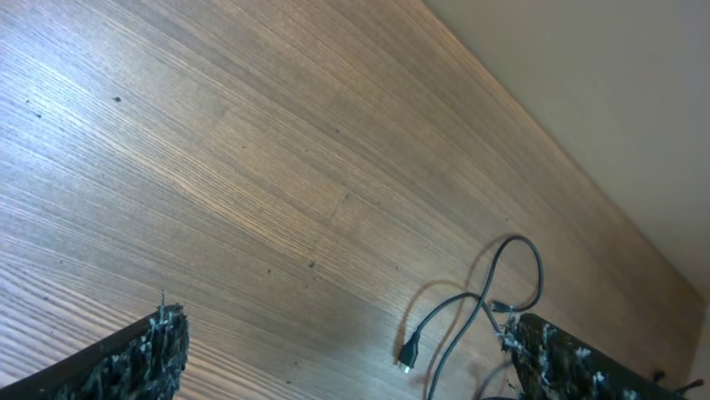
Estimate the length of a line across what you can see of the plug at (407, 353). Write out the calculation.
Actual span ≈ 5.3 cm
Endpoints: (402, 371), (415, 332)
Span in the image = √((415 − 402)² + (371 − 332)²) = 41 px
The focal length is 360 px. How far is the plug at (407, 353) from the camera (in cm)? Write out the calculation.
Distance = focal length × actual span ÷ span in the image = 360 × 5.3 ÷ 41 = 46.5 cm
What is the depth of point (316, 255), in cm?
42.3
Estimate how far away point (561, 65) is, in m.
0.482
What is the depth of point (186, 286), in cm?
36.2
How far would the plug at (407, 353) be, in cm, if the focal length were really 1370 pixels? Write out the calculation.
Distance = focal length × actual span ÷ span in the image = 1370 × 5.3 ÷ 41 = 177.1 cm
